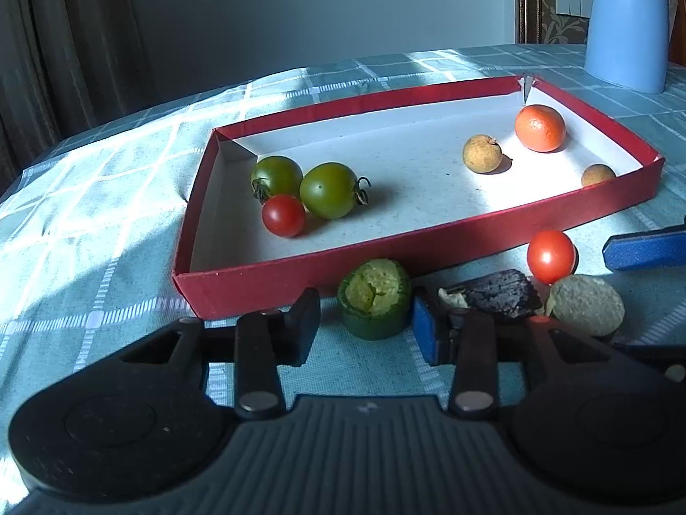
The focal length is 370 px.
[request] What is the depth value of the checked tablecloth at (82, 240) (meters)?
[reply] 0.234 meters
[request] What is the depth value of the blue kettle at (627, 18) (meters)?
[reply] 0.387 meters
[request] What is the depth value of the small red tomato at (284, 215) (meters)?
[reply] 0.206 meters
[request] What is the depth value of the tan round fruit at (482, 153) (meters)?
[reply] 0.245 meters
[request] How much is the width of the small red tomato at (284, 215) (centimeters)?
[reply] 2.6 centimeters
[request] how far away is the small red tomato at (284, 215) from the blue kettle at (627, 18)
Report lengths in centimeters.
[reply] 54.6 centimeters
